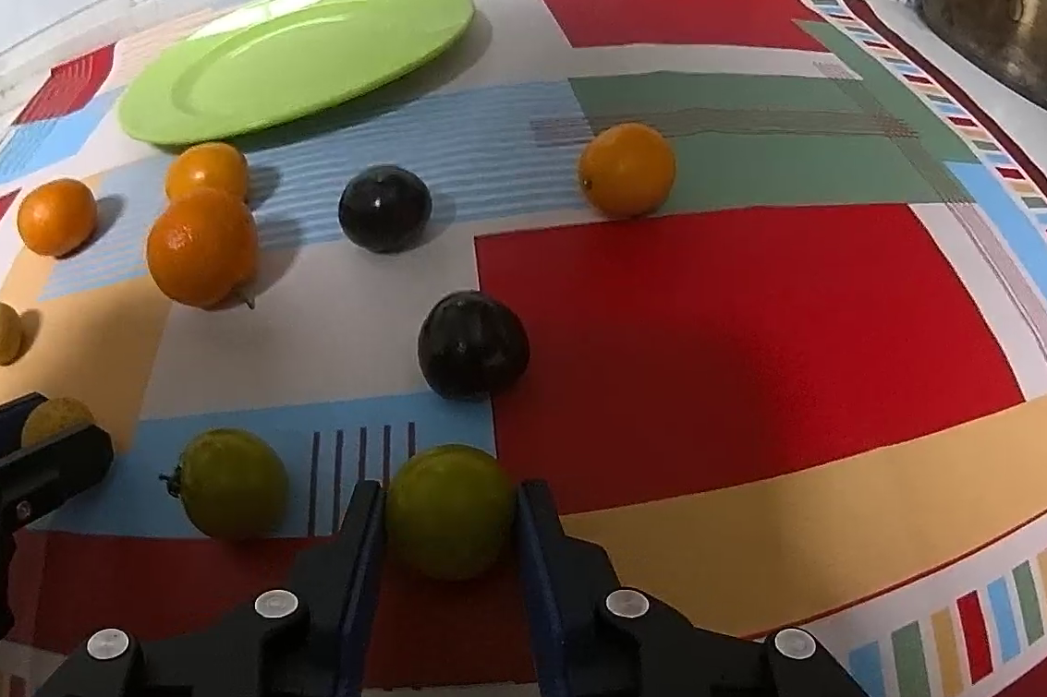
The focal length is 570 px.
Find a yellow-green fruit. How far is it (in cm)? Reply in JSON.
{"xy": [448, 506], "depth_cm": 10.6}
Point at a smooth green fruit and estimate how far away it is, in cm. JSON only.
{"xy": [227, 481], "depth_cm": 12.2}
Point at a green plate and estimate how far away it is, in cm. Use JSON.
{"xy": [289, 55], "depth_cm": 30.8}
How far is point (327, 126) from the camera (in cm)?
25.3
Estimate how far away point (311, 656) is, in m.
0.067
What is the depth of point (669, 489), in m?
0.129
